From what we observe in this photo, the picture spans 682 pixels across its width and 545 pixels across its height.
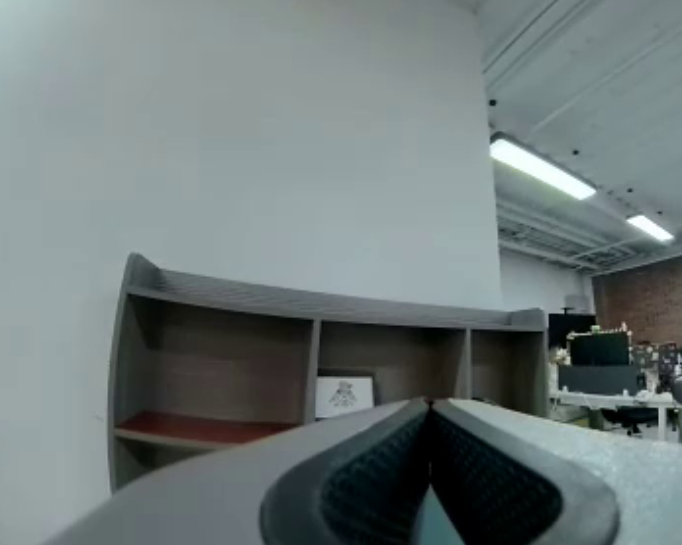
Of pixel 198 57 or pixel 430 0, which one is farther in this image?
pixel 430 0

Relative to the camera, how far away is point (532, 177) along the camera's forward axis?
7.693 feet

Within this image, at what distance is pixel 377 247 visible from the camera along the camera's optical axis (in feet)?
2.30

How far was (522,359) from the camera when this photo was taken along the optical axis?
0.67 meters

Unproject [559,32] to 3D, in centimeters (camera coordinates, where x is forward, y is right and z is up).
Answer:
(101.2, 108.8, 132.0)

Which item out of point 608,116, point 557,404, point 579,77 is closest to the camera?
point 579,77

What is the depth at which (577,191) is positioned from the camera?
177.7 centimetres

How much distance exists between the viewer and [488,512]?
0.07m

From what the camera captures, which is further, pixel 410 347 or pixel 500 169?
pixel 500 169

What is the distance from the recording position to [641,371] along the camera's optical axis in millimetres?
1499

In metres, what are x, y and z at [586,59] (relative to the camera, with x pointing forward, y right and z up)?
(1.109, 1.383, 1.300)

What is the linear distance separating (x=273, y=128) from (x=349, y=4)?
66.1 centimetres

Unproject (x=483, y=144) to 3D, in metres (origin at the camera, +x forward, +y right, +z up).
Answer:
(0.889, 0.477, 0.454)

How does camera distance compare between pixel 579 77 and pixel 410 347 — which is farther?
pixel 579 77

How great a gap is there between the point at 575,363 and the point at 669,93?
7.668ft

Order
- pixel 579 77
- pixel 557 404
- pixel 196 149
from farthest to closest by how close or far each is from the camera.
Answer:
pixel 557 404 → pixel 579 77 → pixel 196 149

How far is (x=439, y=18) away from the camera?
998 millimetres

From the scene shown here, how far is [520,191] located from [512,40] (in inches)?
69.50

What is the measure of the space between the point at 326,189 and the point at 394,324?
1.195 feet

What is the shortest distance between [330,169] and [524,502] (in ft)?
2.40

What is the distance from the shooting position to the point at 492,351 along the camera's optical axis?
705 mm

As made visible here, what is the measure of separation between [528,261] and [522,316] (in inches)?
161.39

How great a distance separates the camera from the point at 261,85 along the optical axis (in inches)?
27.81
